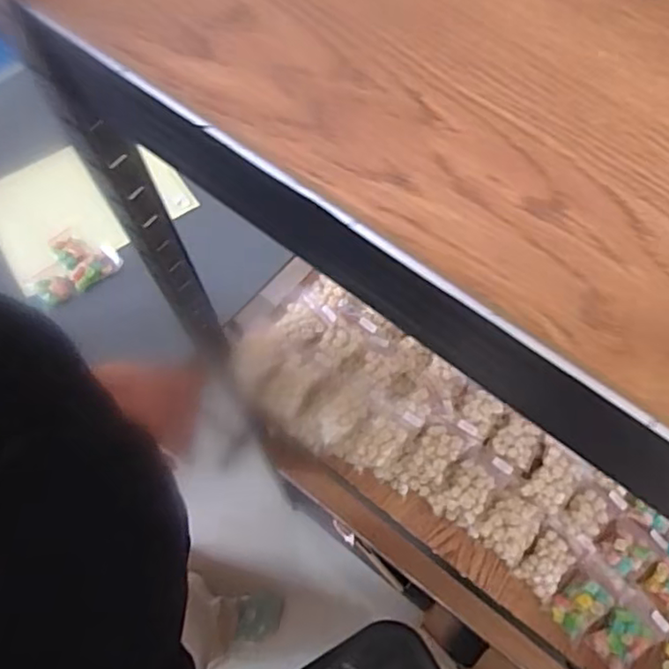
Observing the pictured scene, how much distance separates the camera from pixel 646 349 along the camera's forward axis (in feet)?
0.526

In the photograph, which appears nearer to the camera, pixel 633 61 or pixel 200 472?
pixel 633 61

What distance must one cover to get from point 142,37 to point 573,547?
1.740 feet

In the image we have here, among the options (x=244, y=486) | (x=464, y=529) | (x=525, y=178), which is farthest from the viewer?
(x=244, y=486)

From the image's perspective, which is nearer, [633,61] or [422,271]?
[422,271]

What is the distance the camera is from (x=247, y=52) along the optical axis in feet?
0.675

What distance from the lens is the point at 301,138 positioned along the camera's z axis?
19.0 cm

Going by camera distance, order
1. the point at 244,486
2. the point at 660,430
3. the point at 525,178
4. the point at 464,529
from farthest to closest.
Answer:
1. the point at 244,486
2. the point at 464,529
3. the point at 525,178
4. the point at 660,430

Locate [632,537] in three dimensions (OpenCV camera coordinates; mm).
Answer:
(277, 189, 547)

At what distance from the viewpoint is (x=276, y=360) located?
0.599 meters

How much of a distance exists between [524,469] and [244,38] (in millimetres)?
466

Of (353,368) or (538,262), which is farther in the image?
(353,368)

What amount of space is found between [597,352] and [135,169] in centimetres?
29.9

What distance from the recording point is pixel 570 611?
0.517 metres

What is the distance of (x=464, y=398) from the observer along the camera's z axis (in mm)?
589

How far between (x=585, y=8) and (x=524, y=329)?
0.410 feet

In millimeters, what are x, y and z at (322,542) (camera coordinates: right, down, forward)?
(-27, 455, 1302)

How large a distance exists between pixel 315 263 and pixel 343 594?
1165 mm

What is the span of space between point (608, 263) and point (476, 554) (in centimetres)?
44.6

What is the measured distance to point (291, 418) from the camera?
58.7 centimetres

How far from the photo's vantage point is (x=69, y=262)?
2.110ft

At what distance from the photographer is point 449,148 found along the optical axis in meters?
0.187

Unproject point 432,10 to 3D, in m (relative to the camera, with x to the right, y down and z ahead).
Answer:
(0.035, -0.114, 0.211)
